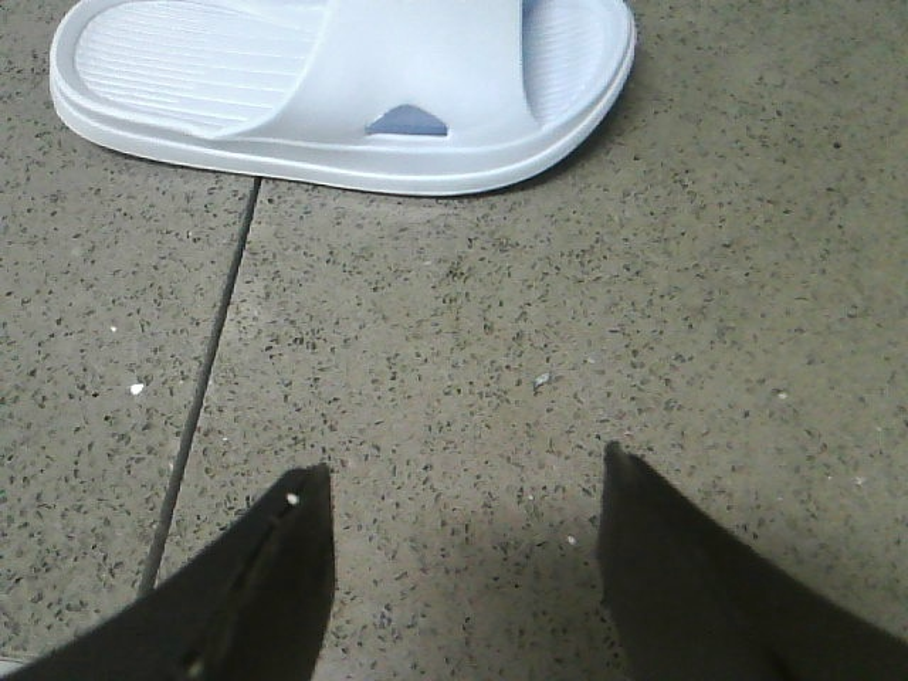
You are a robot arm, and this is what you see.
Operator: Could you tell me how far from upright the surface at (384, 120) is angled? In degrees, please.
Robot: approx. 23°
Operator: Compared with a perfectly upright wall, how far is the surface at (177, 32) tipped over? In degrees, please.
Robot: approx. 83°
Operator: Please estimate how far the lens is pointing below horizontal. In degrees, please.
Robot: approx. 63°
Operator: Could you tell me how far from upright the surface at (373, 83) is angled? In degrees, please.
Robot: approx. 46°
